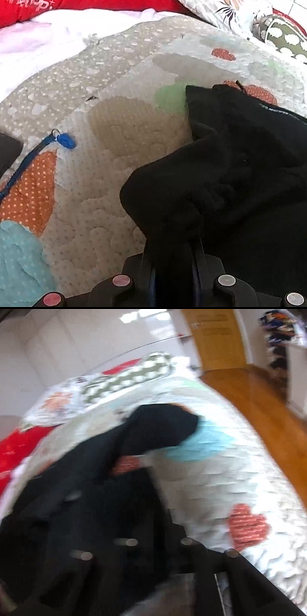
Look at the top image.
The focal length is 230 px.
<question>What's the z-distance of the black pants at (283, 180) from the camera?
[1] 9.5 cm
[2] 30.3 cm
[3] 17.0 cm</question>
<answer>[3]</answer>
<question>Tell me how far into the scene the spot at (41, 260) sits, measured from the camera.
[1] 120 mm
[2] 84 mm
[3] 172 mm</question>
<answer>[1]</answer>
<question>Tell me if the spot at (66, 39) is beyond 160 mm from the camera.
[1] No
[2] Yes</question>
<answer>[2]</answer>
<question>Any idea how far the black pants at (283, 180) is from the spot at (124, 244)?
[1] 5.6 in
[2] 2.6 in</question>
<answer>[1]</answer>
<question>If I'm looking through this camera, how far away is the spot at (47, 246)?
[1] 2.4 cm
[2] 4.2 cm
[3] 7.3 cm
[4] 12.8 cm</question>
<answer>[4]</answer>
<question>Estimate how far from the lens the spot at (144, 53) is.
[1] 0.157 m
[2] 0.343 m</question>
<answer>[2]</answer>
